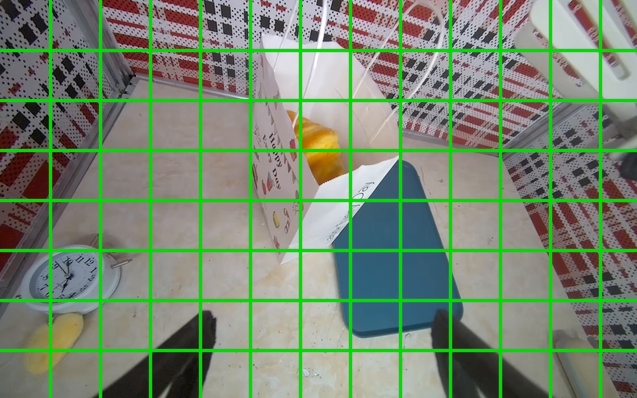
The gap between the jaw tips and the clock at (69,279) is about forty-one centimetres.
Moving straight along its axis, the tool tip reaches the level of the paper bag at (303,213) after sixteen centimetres.
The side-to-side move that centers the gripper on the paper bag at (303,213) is two centimetres to the left.
